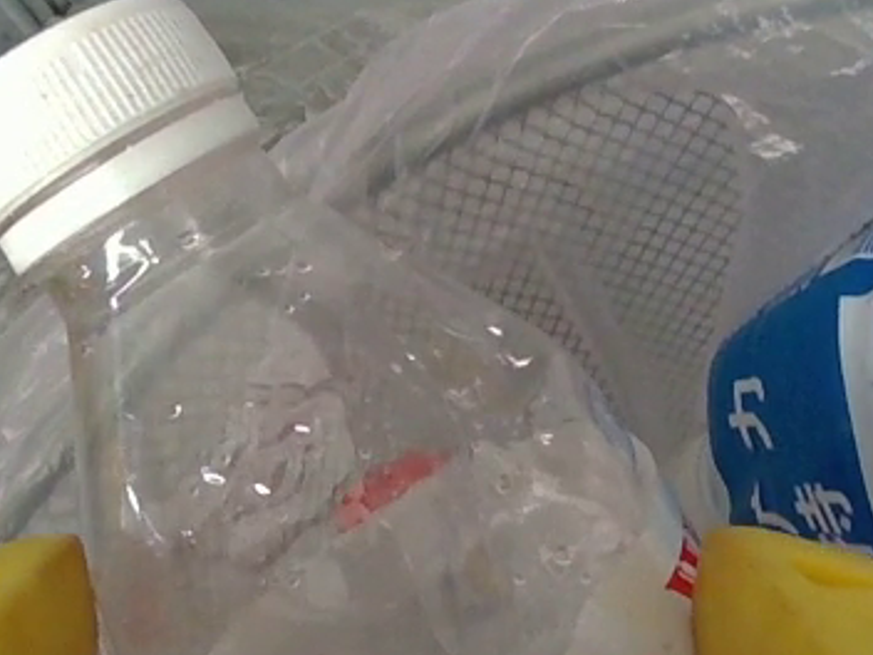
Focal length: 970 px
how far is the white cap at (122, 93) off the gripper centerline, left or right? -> 2.6 centimeters to the left
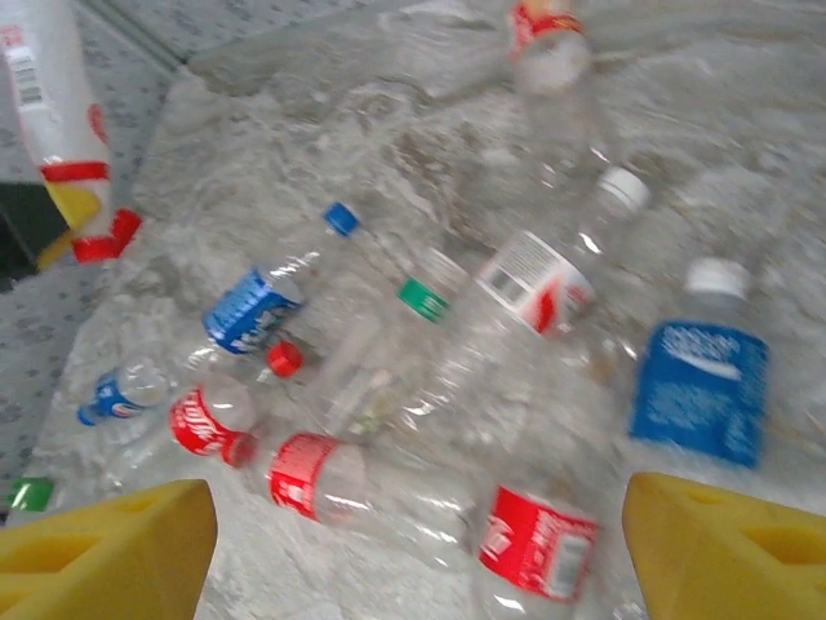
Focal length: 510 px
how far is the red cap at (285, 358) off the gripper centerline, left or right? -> 11.2 centimeters to the left
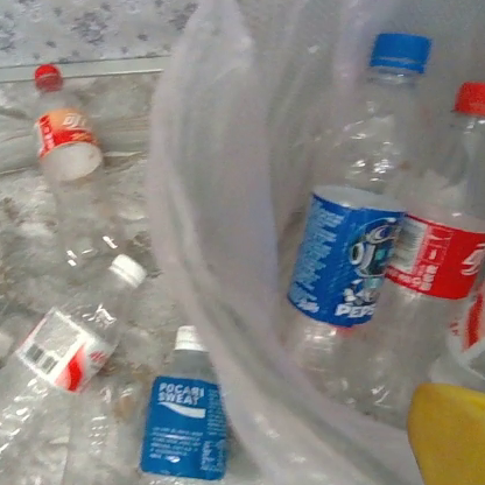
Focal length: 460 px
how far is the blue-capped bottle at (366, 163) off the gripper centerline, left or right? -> 11.3 centimeters to the right
